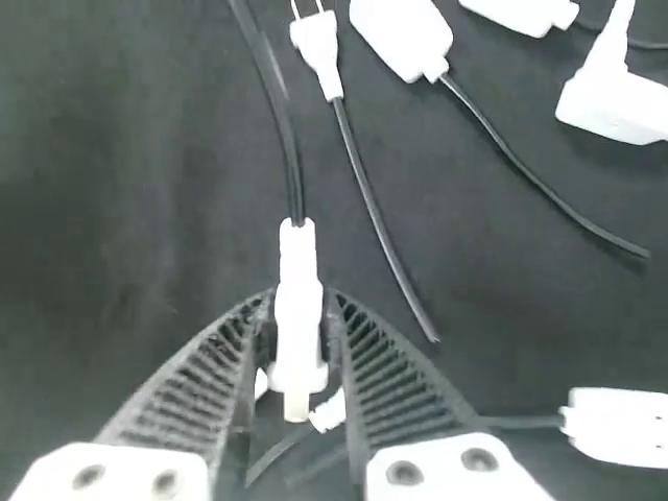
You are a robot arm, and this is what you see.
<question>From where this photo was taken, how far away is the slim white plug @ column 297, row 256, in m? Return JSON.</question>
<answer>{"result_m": 0.125}</answer>
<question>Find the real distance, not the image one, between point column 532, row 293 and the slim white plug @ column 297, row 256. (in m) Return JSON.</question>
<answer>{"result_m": 0.148}</answer>
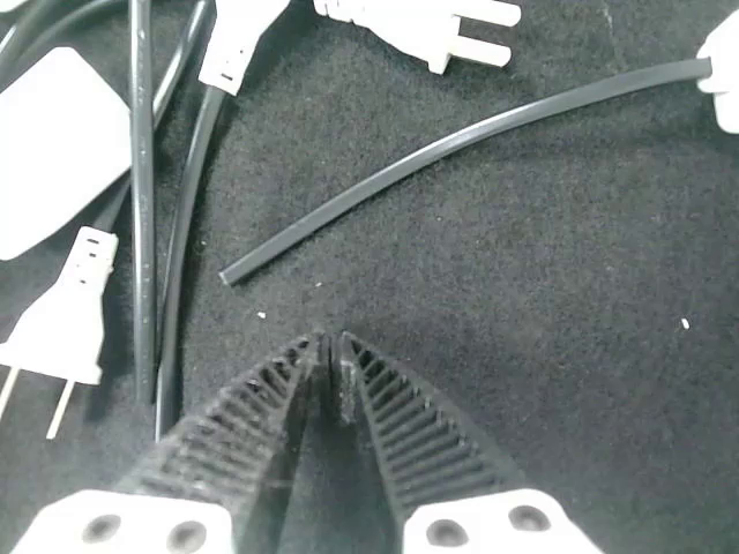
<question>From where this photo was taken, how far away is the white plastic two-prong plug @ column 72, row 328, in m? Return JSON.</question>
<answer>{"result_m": 0.132}</answer>
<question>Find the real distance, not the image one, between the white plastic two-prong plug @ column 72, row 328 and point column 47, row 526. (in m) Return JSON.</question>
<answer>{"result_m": 0.072}</answer>
